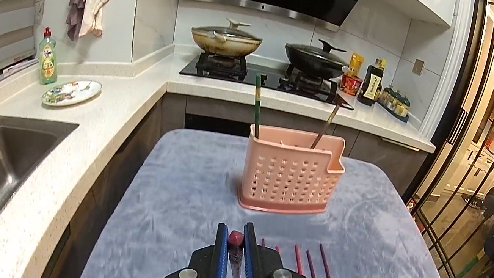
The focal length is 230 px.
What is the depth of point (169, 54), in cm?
112.9
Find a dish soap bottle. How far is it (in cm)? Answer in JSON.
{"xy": [48, 65], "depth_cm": 59.0}
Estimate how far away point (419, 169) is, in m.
0.999
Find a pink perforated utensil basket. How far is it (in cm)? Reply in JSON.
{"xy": [288, 176], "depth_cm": 39.7}
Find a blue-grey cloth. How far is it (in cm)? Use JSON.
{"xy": [172, 209], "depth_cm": 40.6}
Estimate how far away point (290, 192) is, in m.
0.418
